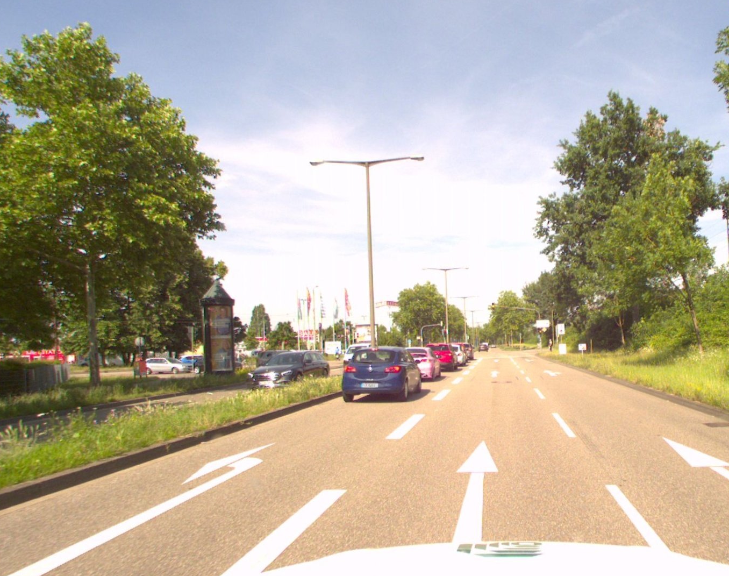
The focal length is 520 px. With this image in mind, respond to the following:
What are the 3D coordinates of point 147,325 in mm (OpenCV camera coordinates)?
(-26892, 5296, 76803)

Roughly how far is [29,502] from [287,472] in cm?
238

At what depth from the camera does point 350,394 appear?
14.1 meters

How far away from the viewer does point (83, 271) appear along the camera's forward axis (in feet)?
73.1

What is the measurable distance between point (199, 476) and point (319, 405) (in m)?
7.35

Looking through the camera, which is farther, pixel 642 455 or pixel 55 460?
pixel 55 460

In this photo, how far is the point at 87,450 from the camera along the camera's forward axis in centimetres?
749

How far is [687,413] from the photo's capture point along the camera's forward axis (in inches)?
365

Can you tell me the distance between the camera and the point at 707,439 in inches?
264

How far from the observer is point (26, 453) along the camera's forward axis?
690 centimetres

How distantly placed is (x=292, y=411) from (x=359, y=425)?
275 cm

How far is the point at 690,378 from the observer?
12144 millimetres

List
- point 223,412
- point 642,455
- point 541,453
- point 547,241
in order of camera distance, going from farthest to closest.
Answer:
1. point 547,241
2. point 223,412
3. point 541,453
4. point 642,455

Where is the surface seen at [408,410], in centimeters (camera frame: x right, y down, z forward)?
(106, 278, 1196)

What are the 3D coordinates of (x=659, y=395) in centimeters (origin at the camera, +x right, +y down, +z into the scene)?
(780, 275, 1229)

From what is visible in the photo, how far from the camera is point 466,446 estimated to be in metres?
7.43

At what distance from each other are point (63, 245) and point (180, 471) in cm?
2225

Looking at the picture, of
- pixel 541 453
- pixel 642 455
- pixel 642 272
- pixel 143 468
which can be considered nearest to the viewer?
pixel 642 455

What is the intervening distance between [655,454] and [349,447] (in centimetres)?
435

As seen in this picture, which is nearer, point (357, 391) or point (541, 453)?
point (541, 453)

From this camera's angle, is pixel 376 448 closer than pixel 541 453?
No

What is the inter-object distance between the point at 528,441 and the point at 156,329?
265ft

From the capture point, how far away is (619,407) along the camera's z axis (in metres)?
10.7
